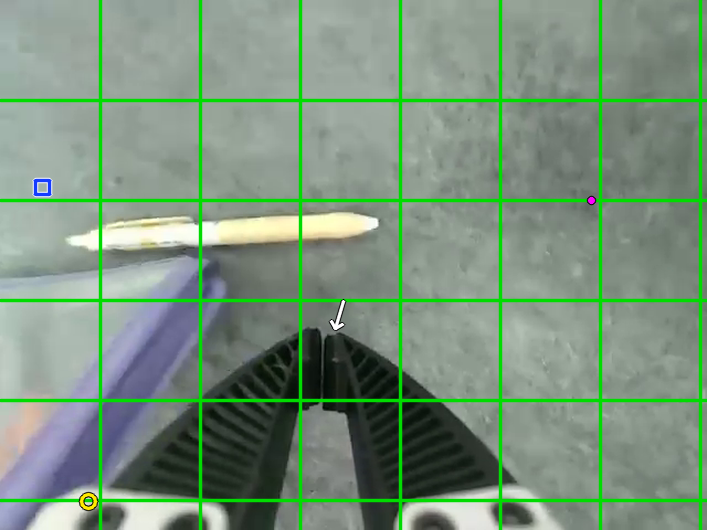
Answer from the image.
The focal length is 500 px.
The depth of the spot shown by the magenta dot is 19.7 centimetres.
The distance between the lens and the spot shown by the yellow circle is 7.2 centimetres.
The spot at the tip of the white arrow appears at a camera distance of 21.7 centimetres.
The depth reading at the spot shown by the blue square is 25.3 centimetres.
